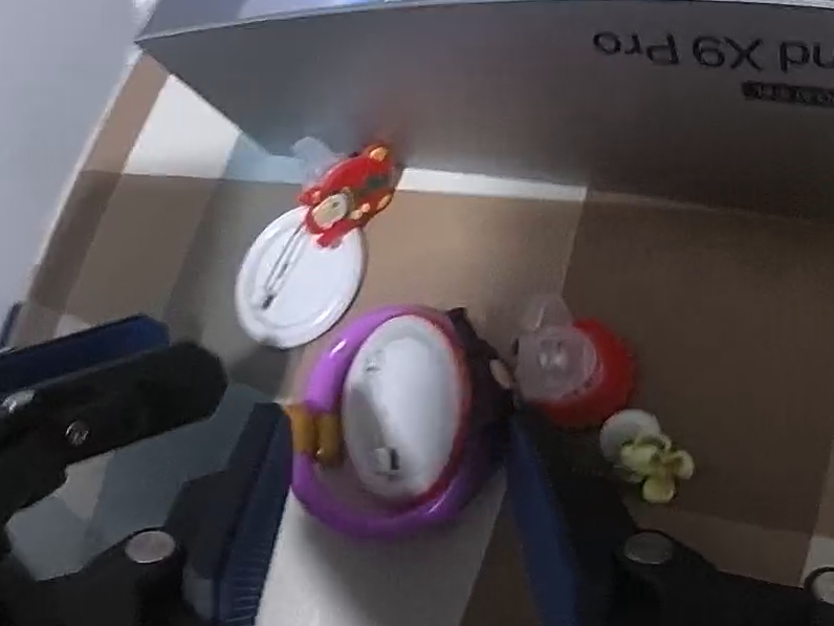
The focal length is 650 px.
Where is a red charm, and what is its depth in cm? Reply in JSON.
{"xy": [358, 186], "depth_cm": 16.8}
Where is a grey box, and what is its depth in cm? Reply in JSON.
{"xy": [737, 101], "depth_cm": 9.4}
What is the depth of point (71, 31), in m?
0.92
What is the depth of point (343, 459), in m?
0.14
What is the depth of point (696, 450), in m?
0.11
